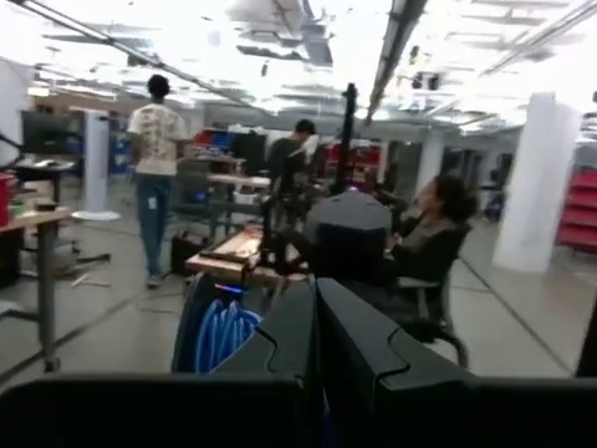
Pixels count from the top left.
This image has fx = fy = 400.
lens-to-pixel column 233, row 71 distance: 17 ft.
closer: pixel column 82, row 335 or pixel column 476, row 346: Pixel column 82, row 335.
spatial distance pixel column 208, row 263 to pixel column 381, row 264: 7 ft.
measured distance pixel column 476, row 346 to pixel column 82, row 335: 10 ft.
